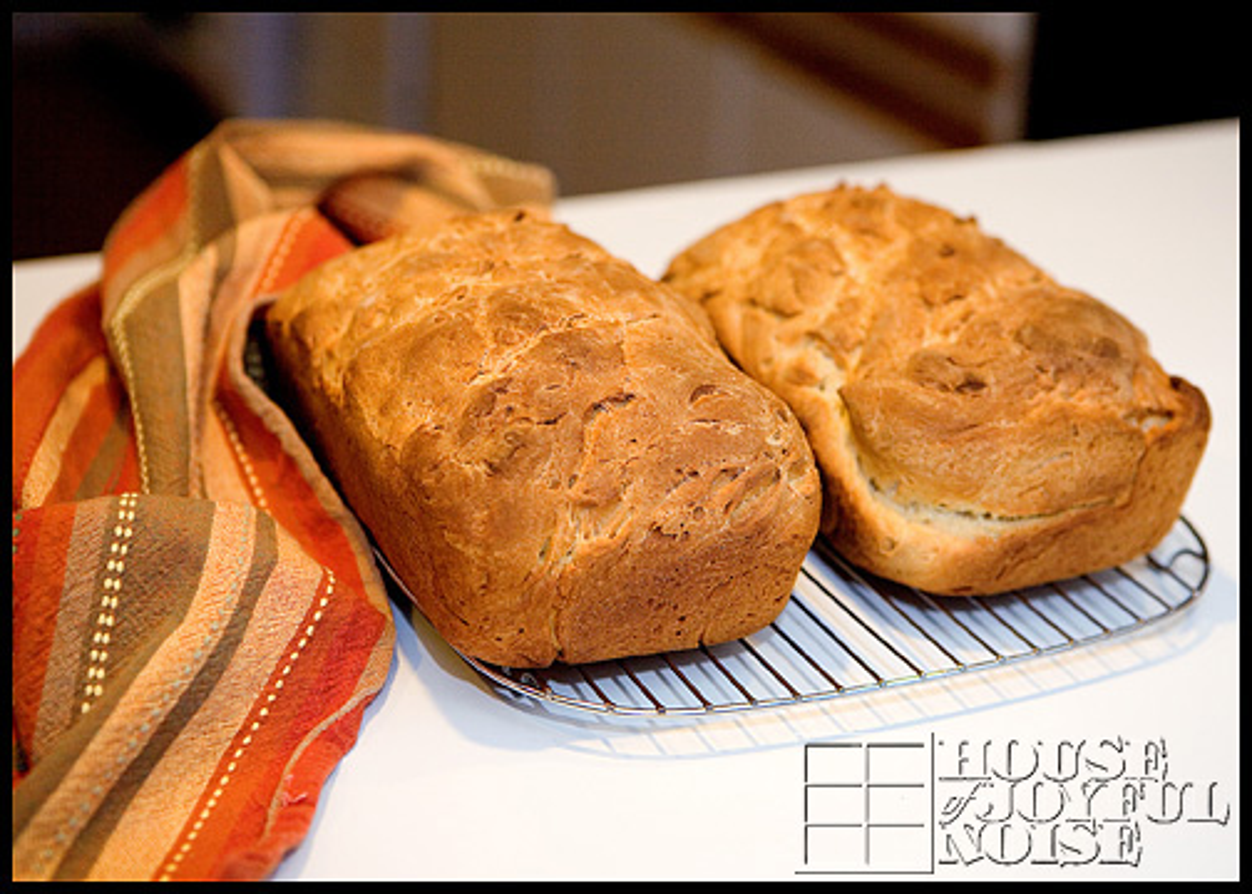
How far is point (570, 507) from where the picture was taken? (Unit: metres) 0.699 m
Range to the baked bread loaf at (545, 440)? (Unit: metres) 0.706 m
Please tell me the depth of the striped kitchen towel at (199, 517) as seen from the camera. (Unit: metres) 0.715 m
